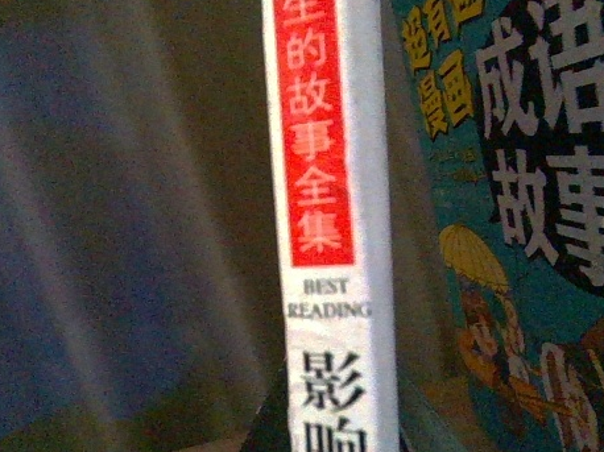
(1) Looking at this photo, what's the depth of pixel (32, 251) (cm)? Number only.
Solution: 45.0
(2) Which of the two, pixel (479, 417) or pixel (571, 187), is further from the camera?
Solution: pixel (479, 417)
(3) Check whether the distance from the camera to pixel (176, 20) is below 20 centimetres.
Solution: No.
(4) Pixel (479, 417) from pixel (470, 285), distance (cm)? Number only.
Solution: 9.3
(5) Distance, pixel (571, 187) to pixel (317, 378) (cm)? Number only.
Solution: 12.1
